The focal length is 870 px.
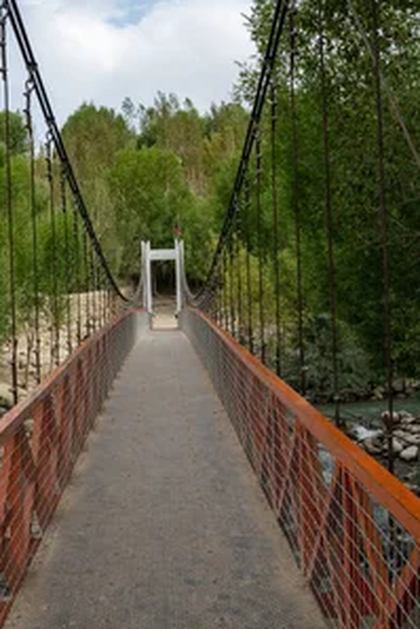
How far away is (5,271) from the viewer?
15.0 meters

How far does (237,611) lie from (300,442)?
0.59 meters

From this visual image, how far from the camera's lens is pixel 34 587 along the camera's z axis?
106 inches

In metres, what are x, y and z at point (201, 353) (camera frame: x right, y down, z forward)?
(-0.11, 0.46, 10.40)

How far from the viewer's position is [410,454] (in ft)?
30.4

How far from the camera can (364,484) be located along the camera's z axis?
2.00 m

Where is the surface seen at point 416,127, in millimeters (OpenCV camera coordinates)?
(1447, -1317, 6229)

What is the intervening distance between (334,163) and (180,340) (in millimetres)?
8934

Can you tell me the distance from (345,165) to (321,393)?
6237mm

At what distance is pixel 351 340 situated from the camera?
1229 centimetres

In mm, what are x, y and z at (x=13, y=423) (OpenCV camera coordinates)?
(-608, 336, 2680)

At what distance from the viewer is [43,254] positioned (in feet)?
66.3

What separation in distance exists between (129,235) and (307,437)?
118 feet

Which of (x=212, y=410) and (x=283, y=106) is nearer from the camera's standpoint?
(x=212, y=410)

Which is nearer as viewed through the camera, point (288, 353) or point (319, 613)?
point (319, 613)

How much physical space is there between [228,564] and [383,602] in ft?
3.53

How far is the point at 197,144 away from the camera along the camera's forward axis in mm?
48069

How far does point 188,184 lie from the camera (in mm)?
45488

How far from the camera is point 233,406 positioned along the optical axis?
5.56 m

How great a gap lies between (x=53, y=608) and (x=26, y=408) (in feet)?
2.32

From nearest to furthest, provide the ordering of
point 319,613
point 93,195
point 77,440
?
point 319,613 < point 77,440 < point 93,195

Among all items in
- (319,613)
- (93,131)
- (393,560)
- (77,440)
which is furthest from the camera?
(93,131)
